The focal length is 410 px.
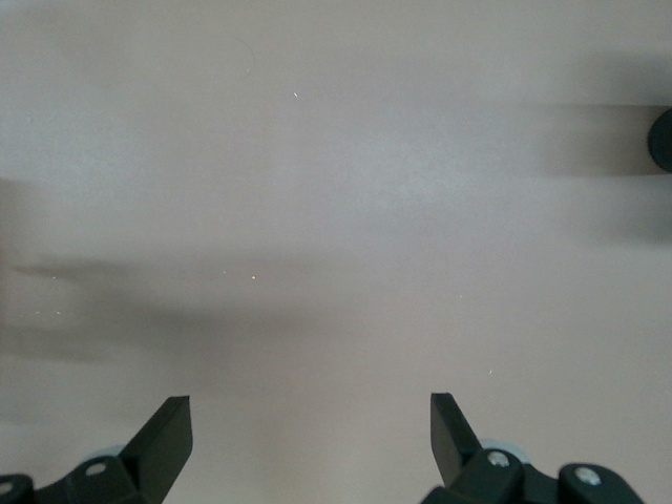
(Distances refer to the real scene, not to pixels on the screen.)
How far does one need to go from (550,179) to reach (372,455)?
0.505m

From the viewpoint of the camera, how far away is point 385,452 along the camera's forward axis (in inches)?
25.44

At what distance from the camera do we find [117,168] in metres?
0.602

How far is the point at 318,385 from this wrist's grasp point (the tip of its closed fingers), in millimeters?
495

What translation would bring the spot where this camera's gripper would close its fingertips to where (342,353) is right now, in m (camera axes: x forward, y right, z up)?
(0.464, 0.017, -0.094)

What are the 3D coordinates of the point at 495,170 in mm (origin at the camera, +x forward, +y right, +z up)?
(589, 228, 121)

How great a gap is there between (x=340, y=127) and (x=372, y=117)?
4.8cm

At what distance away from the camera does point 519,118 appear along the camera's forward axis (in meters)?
0.579

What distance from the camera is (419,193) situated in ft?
1.956

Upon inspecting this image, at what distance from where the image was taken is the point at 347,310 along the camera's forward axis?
0.620 meters

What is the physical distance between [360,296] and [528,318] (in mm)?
257

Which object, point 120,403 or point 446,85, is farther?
point 120,403

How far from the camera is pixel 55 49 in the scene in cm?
58.2

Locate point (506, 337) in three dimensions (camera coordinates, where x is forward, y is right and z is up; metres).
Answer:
(0.619, 0.257, -0.128)

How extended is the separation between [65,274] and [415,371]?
56.2 cm

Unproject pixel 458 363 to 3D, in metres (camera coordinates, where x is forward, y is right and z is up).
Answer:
(0.625, 0.185, -0.170)

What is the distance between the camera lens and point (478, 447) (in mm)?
114

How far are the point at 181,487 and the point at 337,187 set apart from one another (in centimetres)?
55.2

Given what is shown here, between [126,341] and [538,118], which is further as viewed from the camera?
[126,341]

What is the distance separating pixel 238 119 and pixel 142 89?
0.483ft

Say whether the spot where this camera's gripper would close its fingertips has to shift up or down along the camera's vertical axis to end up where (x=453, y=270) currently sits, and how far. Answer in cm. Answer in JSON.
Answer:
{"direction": "up", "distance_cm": 3.5}

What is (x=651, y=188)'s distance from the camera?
0.586m

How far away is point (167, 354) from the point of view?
636 mm

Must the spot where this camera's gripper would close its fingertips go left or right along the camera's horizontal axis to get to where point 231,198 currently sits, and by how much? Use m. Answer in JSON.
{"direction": "left", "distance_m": 0.148}

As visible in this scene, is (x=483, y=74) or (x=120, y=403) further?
(x=120, y=403)
